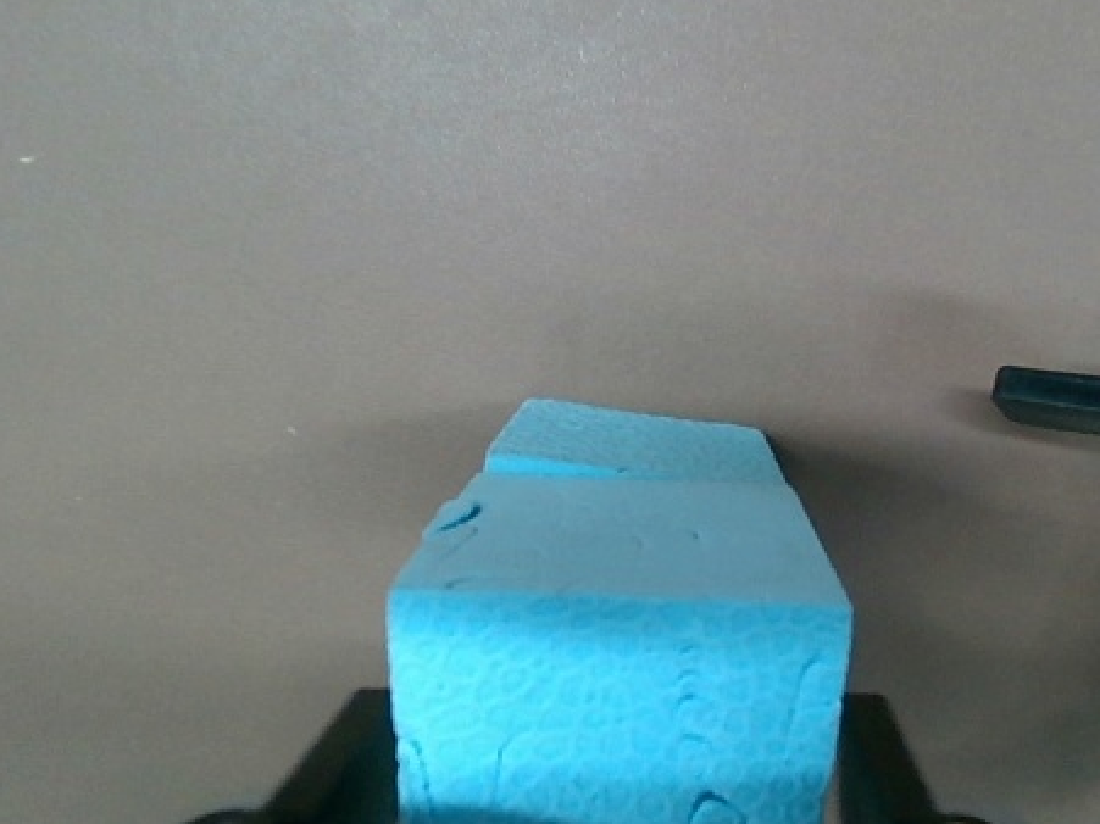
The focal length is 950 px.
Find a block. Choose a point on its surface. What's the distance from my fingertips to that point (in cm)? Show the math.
Where the fingertips would meet: pixel (621, 731), depth ≈ 16.4 cm
Block: pixel (620, 644), depth ≈ 11.8 cm
Ahead = object depth − fingertip depth = 11.8 − 16.4 = -4.6 cm
Right of the fingertips ≈ 0.3 cm
Down from the fingertips ≈ -2.8 cm
Straight-line distance = √(ahead² + right² + down²) = √((-4.6)² + 0.3² + (-2.8)²) = 5.4 cm
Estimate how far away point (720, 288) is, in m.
0.233
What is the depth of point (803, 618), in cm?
11.9
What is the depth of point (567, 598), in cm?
11.7
